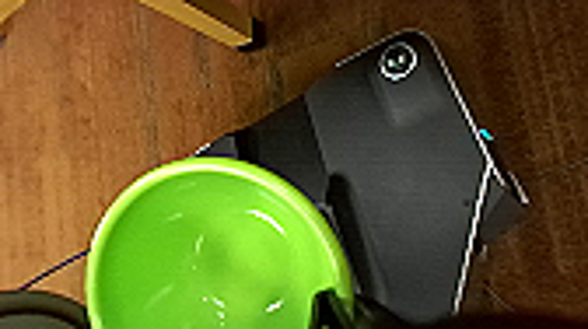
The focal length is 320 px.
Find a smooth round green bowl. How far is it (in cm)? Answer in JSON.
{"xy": [215, 257], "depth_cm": 16.4}
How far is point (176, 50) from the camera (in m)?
1.16
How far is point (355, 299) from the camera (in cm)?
12.3
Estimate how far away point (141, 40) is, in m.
1.26
